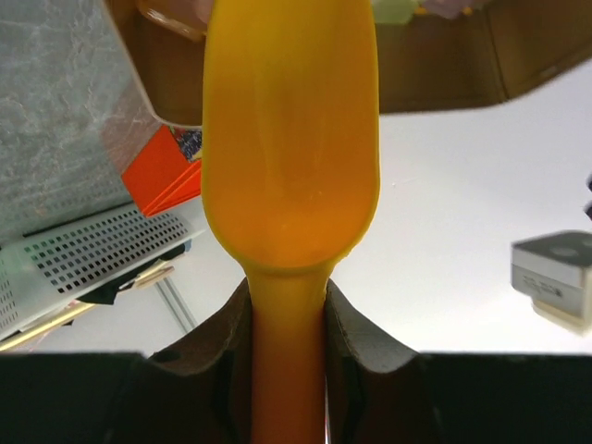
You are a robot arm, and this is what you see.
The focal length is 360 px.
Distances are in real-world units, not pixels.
Judging from the image, how far is point (123,177) from point (137,228)?
Answer:
The distance is about 15.6 cm.
How much farther into the scene does point (123,177) lie than point (569,243)?
Answer:
28.0 cm farther.
Need depth of point (215,211) from the camera.
Answer:
10.5 cm.
How far is point (539,152) from where the picture was taken?
Answer:
I'd say 49.5 cm.
